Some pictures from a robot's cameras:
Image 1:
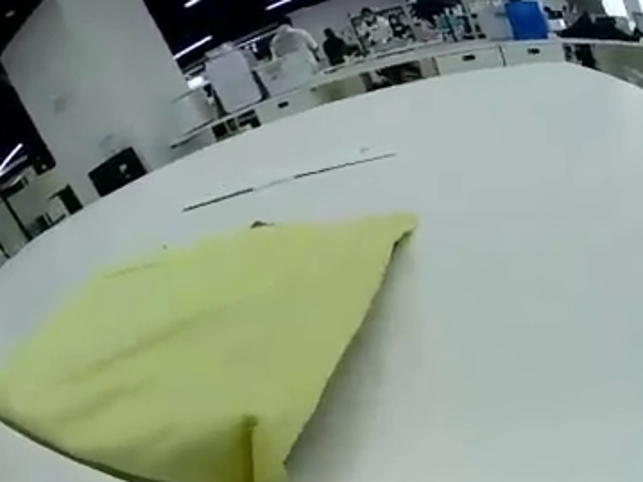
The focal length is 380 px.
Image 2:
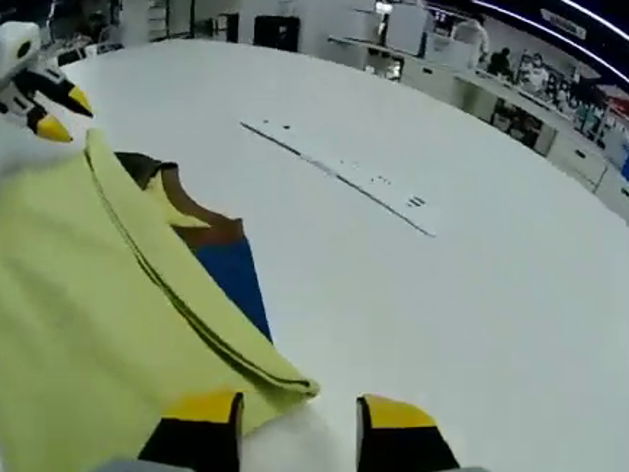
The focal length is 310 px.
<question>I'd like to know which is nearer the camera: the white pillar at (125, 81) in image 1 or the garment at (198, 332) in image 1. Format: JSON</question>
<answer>{"result": "garment"}</answer>
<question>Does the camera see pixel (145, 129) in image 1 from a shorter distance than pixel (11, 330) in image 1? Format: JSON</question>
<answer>{"result": false}</answer>
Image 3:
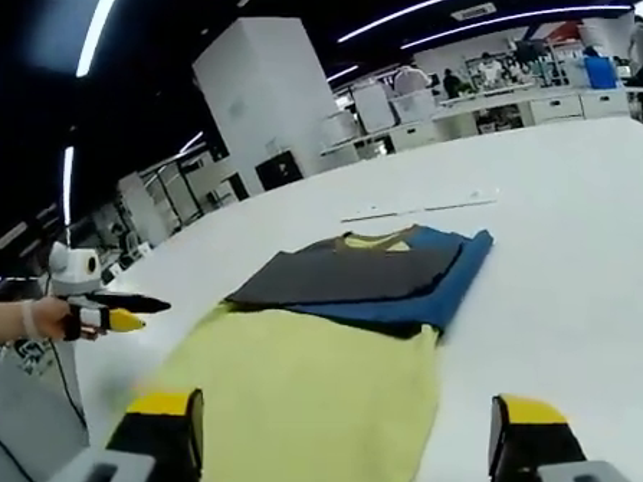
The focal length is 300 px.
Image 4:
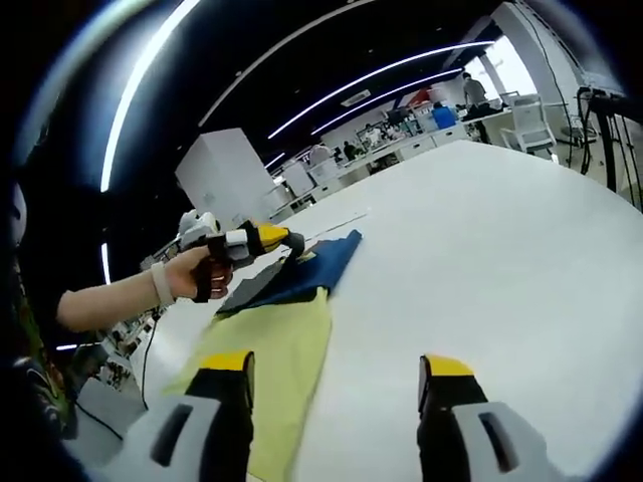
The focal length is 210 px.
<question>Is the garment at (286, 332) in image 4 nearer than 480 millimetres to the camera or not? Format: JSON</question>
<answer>{"result": true}</answer>
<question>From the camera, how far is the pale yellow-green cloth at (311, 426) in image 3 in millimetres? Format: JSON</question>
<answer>{"result_mm": 188}</answer>
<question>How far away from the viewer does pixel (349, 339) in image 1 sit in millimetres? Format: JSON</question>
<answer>{"result_mm": 168}</answer>
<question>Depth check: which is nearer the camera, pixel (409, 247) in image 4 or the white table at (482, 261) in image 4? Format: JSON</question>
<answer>{"result": "white table at (482, 261) in image 4"}</answer>
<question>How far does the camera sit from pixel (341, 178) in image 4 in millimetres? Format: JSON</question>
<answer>{"result_mm": 2405}</answer>
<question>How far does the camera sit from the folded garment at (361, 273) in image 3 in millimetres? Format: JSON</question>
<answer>{"result_mm": 355}</answer>
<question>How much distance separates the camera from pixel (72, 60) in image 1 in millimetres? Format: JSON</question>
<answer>{"result_mm": 2234}</answer>
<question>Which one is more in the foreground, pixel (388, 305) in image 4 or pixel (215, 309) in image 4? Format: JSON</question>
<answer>{"result": "pixel (388, 305) in image 4"}</answer>
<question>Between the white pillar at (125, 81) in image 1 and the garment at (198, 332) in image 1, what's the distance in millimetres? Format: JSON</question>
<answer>{"result_mm": 3029}</answer>
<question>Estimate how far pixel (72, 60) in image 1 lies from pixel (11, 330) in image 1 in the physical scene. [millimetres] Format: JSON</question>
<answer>{"result_mm": 2825}</answer>
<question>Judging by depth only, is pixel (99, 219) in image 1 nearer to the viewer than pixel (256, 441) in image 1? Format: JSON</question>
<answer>{"result": false}</answer>
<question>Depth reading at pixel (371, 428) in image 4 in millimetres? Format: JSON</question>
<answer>{"result_mm": 101}</answer>
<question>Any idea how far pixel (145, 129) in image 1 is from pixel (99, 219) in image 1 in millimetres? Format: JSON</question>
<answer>{"result_mm": 2102}</answer>
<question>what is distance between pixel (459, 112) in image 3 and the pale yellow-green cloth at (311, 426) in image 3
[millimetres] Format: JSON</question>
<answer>{"result_mm": 2353}</answer>
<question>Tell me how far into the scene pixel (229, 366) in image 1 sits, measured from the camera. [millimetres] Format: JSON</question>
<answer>{"result_mm": 158}</answer>
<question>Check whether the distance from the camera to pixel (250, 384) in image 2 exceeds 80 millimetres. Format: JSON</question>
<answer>{"result": true}</answer>
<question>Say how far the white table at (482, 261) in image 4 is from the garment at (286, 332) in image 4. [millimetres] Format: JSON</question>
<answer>{"result_mm": 236}</answer>
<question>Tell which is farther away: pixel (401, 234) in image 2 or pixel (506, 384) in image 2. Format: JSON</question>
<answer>{"result": "pixel (401, 234) in image 2"}</answer>
